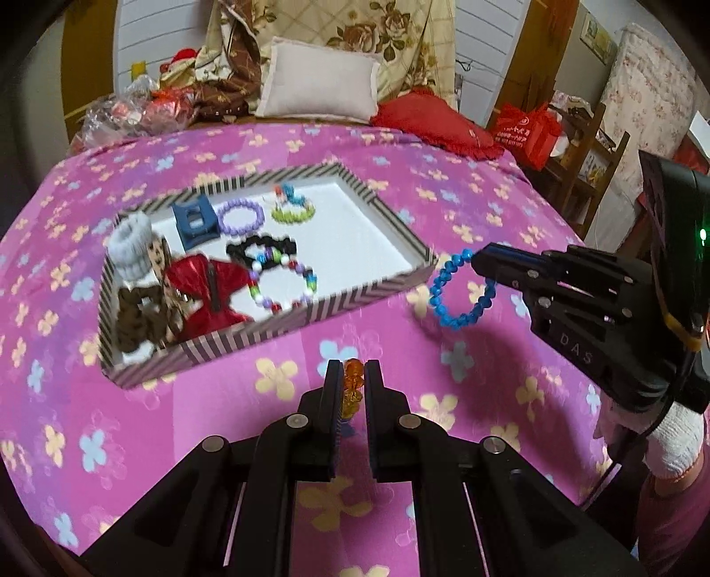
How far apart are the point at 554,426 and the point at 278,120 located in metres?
0.96

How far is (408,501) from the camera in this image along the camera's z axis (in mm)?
161

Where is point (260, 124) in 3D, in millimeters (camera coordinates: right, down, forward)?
(-238, -434, 553)

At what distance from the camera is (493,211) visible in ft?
1.54

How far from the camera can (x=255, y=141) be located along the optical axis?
1.558 feet

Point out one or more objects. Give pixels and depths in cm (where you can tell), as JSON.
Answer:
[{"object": "box", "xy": [368, 295], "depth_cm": 25.0}, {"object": "bedspread", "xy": [222, 147], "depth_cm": 45.1}, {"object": "blue bracelet", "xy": [459, 291]}]

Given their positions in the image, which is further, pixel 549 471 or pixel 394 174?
pixel 394 174

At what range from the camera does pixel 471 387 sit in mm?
230

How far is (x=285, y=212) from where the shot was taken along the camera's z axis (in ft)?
1.03

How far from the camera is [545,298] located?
115mm

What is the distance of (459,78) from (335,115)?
693 mm

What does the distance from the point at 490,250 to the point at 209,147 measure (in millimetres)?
562

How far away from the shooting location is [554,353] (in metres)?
0.28

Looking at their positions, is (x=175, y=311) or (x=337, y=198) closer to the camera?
(x=175, y=311)

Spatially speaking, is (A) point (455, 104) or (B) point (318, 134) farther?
(A) point (455, 104)

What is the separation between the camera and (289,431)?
70mm

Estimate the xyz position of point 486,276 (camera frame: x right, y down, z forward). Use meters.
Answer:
(0.087, -0.015, 0.168)

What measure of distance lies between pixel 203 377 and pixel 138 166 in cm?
50.3
